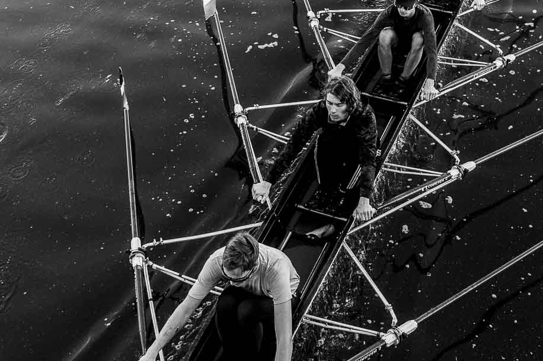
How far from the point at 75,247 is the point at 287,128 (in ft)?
10.6

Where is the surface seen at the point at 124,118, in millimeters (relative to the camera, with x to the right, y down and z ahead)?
(-2010, -898, 8304)

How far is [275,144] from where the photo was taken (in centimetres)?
824

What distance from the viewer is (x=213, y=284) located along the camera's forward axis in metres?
4.70

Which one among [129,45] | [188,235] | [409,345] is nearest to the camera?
[409,345]

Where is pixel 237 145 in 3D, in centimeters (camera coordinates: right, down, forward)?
(-45, -52, 817)

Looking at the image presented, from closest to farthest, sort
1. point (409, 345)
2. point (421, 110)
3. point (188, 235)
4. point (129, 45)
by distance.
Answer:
point (409, 345) → point (188, 235) → point (421, 110) → point (129, 45)

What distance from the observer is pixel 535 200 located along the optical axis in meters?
7.17

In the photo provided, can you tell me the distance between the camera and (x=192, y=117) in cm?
867

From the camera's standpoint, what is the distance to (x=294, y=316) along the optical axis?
5.50 metres

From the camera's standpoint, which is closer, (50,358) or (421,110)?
(50,358)

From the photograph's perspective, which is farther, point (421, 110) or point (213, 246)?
point (421, 110)

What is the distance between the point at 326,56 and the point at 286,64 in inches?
42.5

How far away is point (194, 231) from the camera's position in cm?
713

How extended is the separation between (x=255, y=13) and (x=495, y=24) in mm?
4631

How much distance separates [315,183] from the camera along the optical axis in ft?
21.8

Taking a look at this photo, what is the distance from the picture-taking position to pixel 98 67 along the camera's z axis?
9.75 metres

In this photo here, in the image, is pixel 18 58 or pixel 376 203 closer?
pixel 376 203

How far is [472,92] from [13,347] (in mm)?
7082

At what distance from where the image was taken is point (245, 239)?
4.36 m

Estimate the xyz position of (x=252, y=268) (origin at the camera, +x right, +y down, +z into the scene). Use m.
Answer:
(-0.12, 0.67, 4.42)

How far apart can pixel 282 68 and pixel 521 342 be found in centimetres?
571

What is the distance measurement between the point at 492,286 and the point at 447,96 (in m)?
3.58
